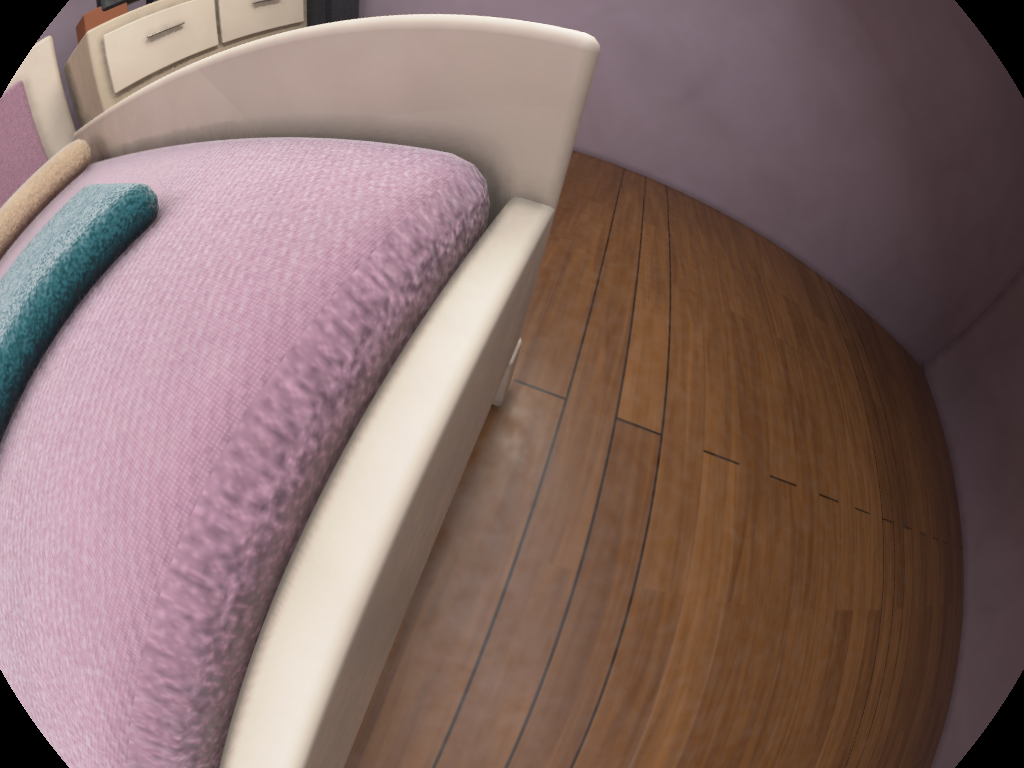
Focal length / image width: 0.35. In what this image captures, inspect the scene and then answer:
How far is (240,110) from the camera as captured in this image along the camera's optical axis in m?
0.340

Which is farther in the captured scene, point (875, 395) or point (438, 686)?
point (875, 395)

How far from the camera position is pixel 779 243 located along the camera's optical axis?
5.284ft

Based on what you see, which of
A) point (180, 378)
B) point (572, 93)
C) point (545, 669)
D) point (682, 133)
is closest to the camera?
point (180, 378)

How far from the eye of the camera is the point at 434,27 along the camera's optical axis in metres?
0.234

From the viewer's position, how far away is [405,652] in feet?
1.625

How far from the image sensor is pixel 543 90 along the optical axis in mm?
278

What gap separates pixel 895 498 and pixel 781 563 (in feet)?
3.192

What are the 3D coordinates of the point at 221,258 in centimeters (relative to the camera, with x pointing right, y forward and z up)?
(-22.2, 19.4, 9.6)

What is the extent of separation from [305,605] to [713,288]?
146.2cm

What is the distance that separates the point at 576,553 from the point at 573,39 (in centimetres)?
79.8

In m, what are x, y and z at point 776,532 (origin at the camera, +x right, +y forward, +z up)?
(0.717, 0.710, -0.403)

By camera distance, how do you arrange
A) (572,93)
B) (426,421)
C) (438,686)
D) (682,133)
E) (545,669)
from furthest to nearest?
(682,133)
(545,669)
(438,686)
(572,93)
(426,421)

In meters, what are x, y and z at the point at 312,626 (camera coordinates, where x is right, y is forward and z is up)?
(-0.118, 0.151, -0.144)

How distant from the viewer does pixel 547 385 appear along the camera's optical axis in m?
0.837

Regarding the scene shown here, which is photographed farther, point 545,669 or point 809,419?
point 809,419

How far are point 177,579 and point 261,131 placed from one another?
640mm

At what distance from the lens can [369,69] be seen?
285mm

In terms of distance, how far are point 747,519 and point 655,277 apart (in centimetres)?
84.3

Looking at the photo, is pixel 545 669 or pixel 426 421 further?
pixel 545 669

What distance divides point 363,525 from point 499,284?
0.748ft

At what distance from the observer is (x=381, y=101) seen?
32.3 centimetres

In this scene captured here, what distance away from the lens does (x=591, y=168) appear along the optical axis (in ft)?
5.152
